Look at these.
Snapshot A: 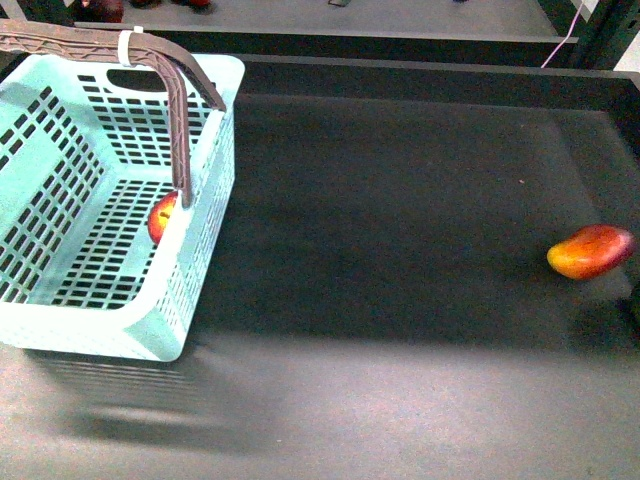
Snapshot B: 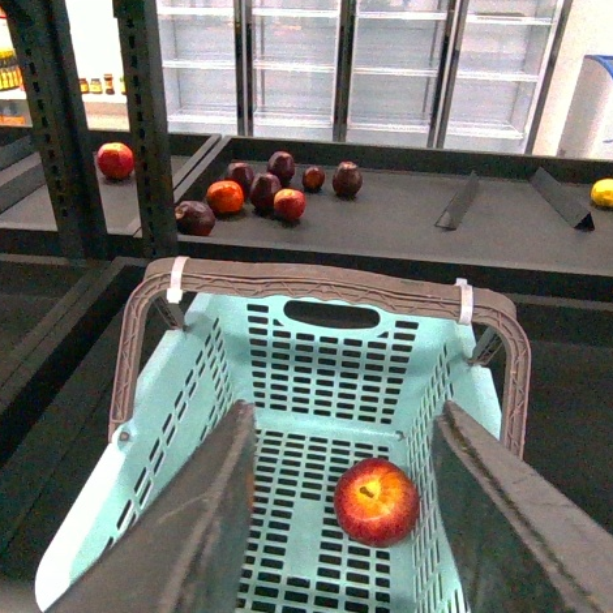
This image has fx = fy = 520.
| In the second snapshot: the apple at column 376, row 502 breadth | 8.1 centimeters |
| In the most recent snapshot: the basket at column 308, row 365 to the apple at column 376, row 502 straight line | 16.6 centimeters |
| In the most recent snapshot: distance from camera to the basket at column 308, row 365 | 58.7 centimeters |
